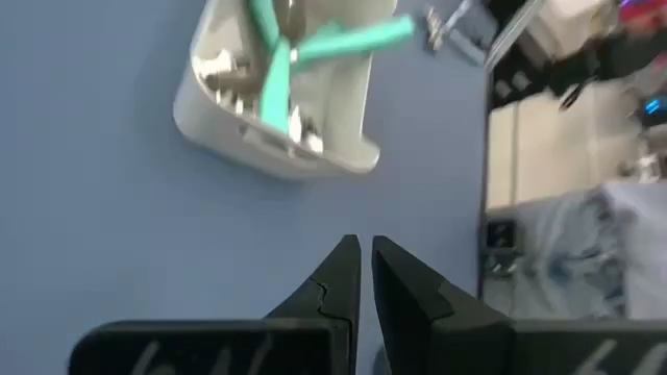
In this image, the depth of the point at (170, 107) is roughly 9 in.
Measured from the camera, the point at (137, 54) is 9 in away.
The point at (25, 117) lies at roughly 7 in from the camera.
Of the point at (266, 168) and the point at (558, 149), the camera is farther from the point at (558, 149).
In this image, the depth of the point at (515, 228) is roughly 17 in.
